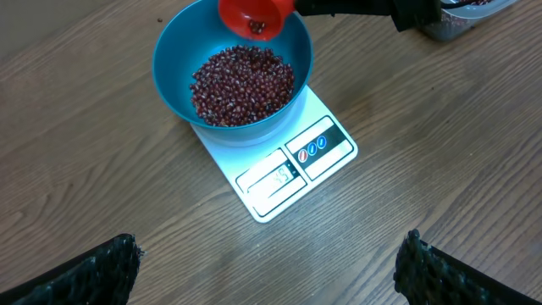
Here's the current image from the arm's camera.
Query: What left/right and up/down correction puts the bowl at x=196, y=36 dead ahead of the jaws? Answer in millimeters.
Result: 91 mm left and 53 mm up
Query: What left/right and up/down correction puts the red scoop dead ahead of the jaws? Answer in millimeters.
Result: 4 mm left and 78 mm up
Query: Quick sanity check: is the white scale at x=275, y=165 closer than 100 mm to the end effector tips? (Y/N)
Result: N
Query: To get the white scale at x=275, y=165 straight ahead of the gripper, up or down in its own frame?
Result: down
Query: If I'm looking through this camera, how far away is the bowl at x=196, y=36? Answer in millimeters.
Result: 331 mm
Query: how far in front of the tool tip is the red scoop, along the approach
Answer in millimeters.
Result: 232 mm
